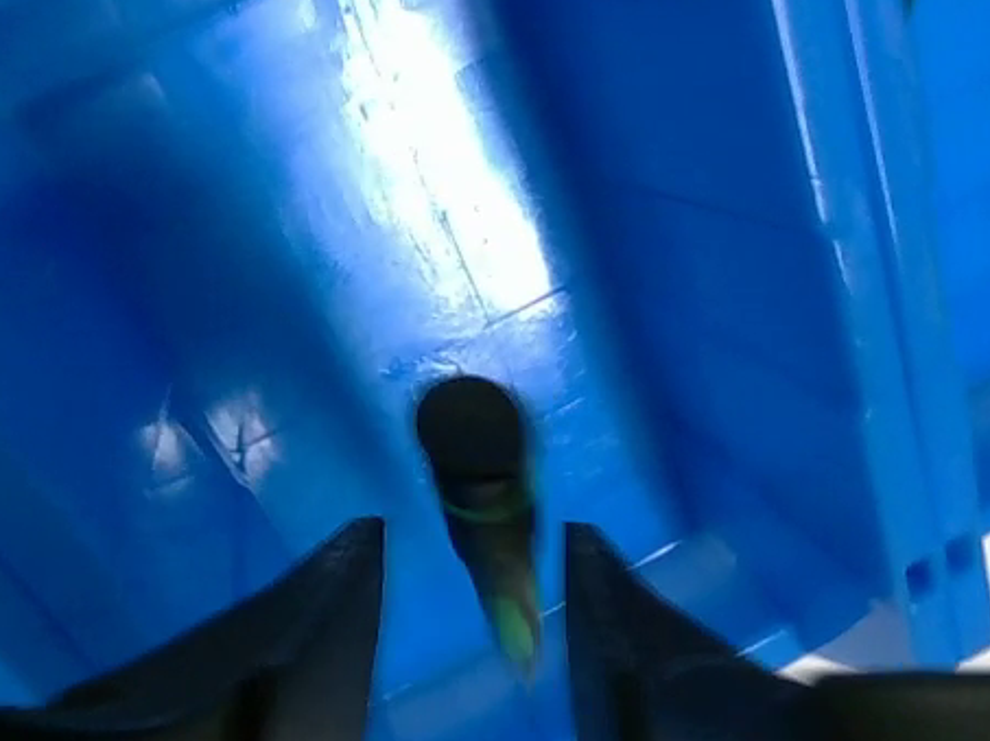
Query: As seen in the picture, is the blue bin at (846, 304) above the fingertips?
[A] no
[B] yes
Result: [B]
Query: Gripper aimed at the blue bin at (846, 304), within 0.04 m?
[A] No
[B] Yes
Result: [A]
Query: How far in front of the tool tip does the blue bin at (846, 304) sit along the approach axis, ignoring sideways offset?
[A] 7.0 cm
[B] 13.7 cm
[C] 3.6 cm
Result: [C]
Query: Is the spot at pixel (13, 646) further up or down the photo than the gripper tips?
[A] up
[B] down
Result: [B]
